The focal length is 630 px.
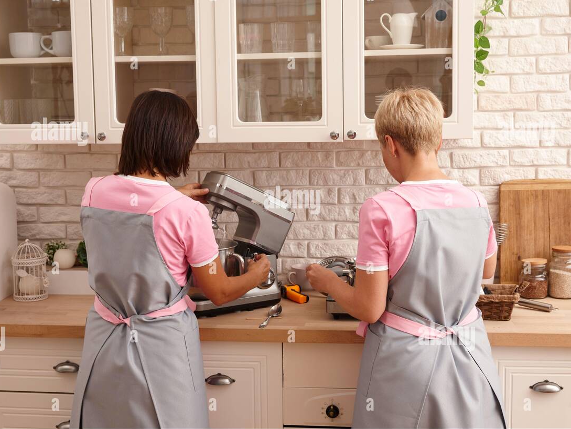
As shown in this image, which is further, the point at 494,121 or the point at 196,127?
the point at 494,121

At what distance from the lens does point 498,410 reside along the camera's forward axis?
5.71ft

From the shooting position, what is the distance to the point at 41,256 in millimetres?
2453

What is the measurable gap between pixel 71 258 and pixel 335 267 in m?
1.07

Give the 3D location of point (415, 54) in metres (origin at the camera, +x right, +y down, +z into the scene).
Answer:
(0.45, -0.55, 2.17)

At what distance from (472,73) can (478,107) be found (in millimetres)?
396

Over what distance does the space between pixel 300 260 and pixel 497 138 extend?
0.93 metres

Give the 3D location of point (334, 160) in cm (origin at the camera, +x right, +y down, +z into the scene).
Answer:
(20, -22, 256)

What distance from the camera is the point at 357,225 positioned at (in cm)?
257

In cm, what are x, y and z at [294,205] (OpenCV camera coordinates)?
(4, -4, 260)

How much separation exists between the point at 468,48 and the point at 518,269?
0.92 metres

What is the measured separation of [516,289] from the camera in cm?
231

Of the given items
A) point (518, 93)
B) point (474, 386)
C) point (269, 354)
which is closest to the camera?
point (474, 386)

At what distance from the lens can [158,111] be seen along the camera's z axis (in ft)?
5.81

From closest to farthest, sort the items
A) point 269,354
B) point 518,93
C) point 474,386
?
point 474,386 → point 269,354 → point 518,93

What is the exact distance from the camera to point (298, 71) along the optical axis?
221 centimetres

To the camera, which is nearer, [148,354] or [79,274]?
[148,354]

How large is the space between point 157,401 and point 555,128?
5.88 feet

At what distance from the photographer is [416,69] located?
2176mm

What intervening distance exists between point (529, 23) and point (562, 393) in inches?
54.2

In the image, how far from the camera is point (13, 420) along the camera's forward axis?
2135 mm

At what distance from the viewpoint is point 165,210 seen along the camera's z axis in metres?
1.70
